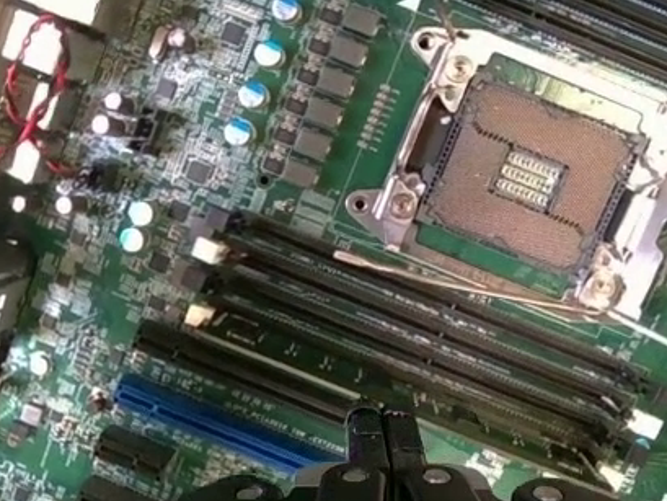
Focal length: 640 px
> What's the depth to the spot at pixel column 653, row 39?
About 7.7 inches.
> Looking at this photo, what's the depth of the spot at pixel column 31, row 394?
About 8.9 inches.
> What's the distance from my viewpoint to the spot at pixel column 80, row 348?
About 8.8 inches.
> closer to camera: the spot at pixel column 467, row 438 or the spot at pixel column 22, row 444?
The spot at pixel column 467, row 438.
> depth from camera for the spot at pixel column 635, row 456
About 7.9 inches.
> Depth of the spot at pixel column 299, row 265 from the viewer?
About 8.3 inches.
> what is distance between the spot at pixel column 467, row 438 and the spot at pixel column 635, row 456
About 2.2 inches.
